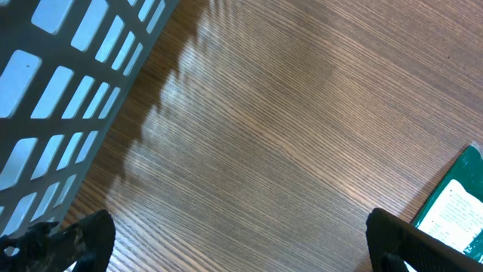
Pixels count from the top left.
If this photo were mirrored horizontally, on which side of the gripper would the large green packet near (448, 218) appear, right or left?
left
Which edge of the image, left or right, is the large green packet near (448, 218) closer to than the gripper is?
right
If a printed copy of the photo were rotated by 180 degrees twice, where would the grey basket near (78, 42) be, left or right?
left
